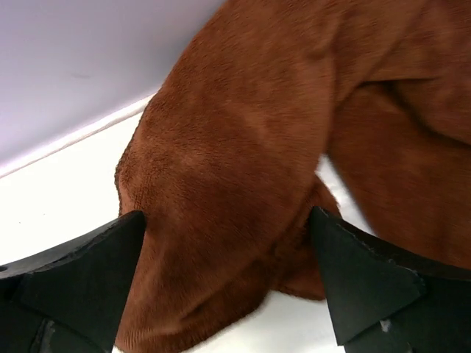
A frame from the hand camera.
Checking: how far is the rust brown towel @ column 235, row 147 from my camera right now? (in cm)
14.3cm

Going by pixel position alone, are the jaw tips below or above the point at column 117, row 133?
below

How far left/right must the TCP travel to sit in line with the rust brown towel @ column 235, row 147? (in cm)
0.5cm to the right

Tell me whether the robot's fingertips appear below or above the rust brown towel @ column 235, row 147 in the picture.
below

